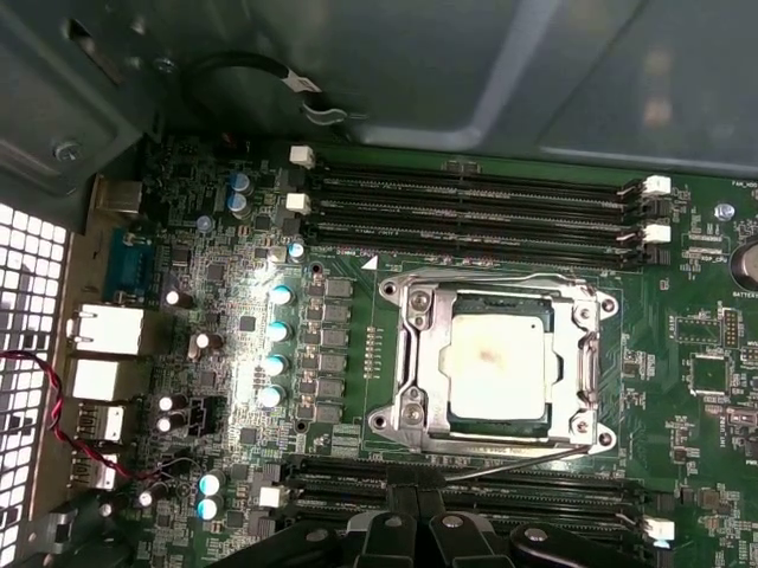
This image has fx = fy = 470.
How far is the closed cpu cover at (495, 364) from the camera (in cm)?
19.3
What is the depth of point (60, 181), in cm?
14.8
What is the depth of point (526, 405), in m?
0.188
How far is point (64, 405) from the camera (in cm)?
16.8
